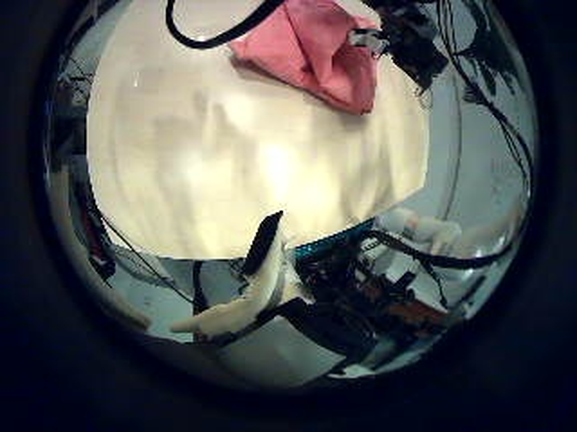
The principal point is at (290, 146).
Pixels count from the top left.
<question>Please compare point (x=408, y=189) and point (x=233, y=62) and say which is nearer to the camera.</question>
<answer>point (x=233, y=62)</answer>
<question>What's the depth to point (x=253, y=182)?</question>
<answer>about 22.4 cm</answer>
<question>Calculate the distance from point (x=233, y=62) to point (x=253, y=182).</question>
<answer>about 20.9 cm</answer>
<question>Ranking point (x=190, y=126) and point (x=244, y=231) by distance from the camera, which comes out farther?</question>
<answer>point (x=244, y=231)</answer>
